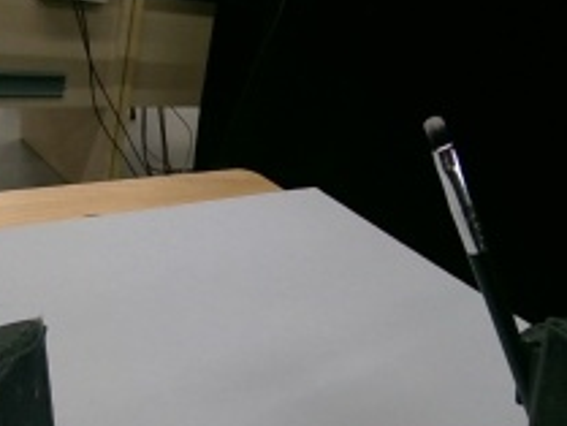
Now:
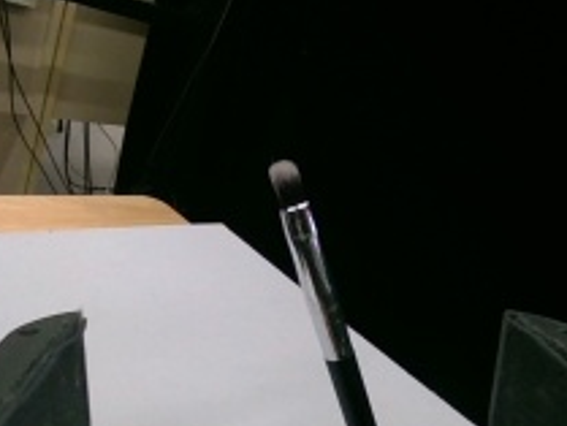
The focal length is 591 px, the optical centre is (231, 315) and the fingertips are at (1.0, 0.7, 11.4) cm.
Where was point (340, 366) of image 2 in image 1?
[480, 259]
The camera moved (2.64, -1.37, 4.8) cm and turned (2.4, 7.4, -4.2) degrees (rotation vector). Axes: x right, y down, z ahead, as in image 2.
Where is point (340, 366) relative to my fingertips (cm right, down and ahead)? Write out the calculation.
Same point in image 1: (480, 259)
Lens distortion: small
Without the rotation = (480, 259) rotated by (-2.4, -7.4, 4.2) degrees = (396, 301)
Disparity in y = 301 - 366 = -65 px
Pixels from centre = 301 - 315 = -14 px
Depth = (focal length × move down - pixels from centre × move ahead) / disparity = (591 × (-1.37) - (-14) × 4.8) / (-65) = (-809.67 - (-67.2)) / (-65) = -742.47 / (-65) = 11.4 cm
Right of the camera = (x - centre x) × depth / focal length = (340 - 231) × 11.4 / 591 = 2.1 cm
Down from the camera = (y - centre y) × depth / focal length = (366 - 315) × 11.4 / 591 = 1.0 cm
From the fingertips = (right, down, depth) - fingertips = (2.1, 1.0, 11.4) - (1.0, 0.7, 11.4) = (1.1, 0.3, 0.0) cm
Would the fingertips close on that exact spot? yes
